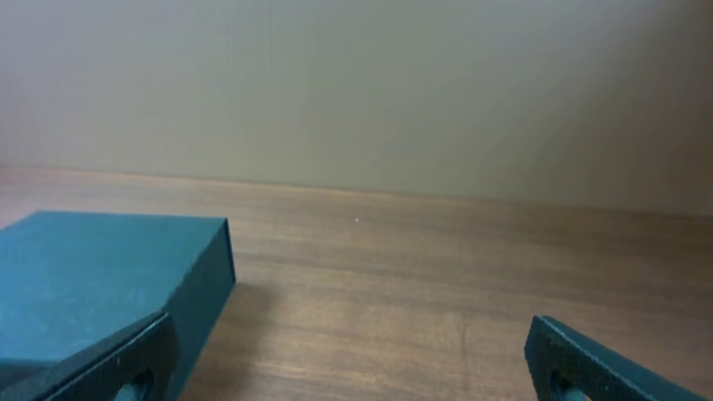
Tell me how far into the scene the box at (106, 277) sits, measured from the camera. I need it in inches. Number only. 10.8
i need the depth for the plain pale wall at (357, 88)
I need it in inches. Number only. 22.2
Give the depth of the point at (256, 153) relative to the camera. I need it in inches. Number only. 25.0
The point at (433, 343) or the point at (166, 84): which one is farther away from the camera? point at (166, 84)
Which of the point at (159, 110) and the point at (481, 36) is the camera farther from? point at (159, 110)
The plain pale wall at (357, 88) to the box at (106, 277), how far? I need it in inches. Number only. 16.6
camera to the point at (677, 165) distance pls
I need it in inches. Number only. 21.5
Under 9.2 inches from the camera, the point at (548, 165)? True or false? False
